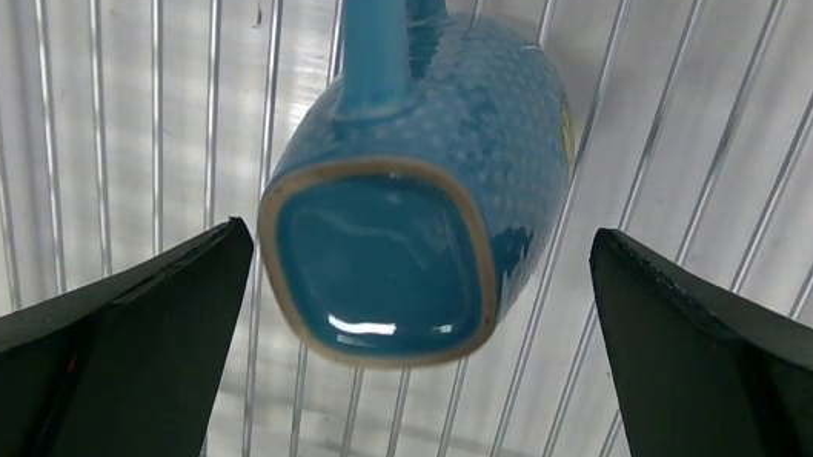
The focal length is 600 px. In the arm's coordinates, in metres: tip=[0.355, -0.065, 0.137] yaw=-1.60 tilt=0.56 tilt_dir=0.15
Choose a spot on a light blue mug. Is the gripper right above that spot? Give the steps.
Light blue mug: at (412, 197)
Where the gripper would land: (419, 238)
Offset right in the picture ≈ 0.003 m
Offset up in the picture ≈ 0.021 m
Picture right, in the arm's axes = (cos(yaw), sin(yaw)) = (cos(-1.60), sin(-1.60)) = (-0.029, -1.000)
Picture up, in the arm's axes = (-sin(yaw), cos(yaw)) = (1.000, -0.029)
Move = offset right · picture right + offset up · picture up = 0.003 · (-0.029, -1.000) + 0.021 · (1.000, -0.029) = (0.021, -0.004) m
New position = tip + move = (0.355, -0.065) + (0.021, -0.004) = (0.376, -0.069) m
Distance to move = √(0.021² + (-0.004)²) = 0.021 m
Lined up (within 0.02 m)? 0.021 ≥ 0.02, so no
